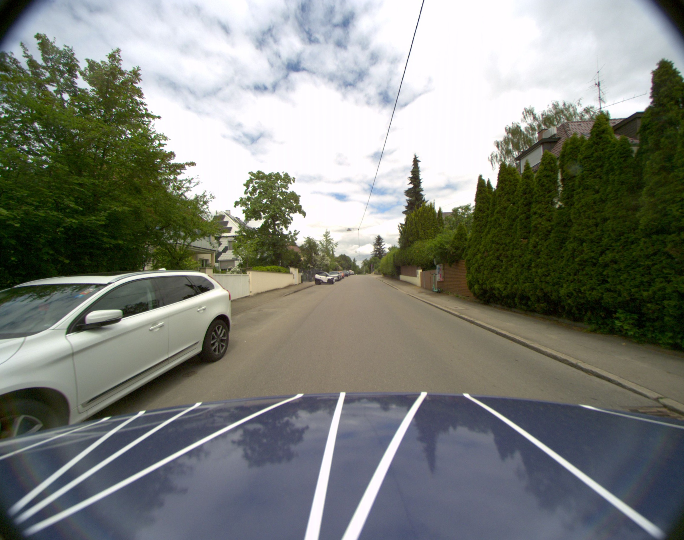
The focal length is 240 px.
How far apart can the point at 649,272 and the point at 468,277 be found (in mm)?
6033

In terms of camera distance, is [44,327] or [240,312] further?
[240,312]

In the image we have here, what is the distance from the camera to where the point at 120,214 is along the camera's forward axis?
226 inches

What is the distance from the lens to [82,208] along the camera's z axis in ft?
20.6

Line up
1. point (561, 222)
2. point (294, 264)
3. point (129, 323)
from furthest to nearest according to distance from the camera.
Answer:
point (294, 264), point (561, 222), point (129, 323)

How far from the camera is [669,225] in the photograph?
12.9 ft

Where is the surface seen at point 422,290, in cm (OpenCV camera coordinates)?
(590, 130, 1795)

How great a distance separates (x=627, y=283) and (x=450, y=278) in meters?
9.01

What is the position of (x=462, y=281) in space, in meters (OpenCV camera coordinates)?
(5.99, 0.47, 12.12)

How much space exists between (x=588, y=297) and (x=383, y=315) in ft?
17.8

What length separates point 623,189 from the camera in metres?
4.69

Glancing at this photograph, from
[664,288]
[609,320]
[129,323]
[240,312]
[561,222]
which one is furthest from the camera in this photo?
[240,312]

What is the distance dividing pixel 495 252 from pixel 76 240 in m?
12.3

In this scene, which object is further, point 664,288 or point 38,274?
point 38,274

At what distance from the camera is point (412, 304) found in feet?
38.0

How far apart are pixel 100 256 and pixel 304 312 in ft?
20.8

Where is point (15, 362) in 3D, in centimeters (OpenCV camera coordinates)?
(-255, 70, 187)

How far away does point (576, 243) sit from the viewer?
18.2 ft

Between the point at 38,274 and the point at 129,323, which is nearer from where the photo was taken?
the point at 129,323

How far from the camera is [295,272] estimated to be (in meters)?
26.6

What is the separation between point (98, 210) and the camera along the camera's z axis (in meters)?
6.44

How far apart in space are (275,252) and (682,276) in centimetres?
2469

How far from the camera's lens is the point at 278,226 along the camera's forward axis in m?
25.5
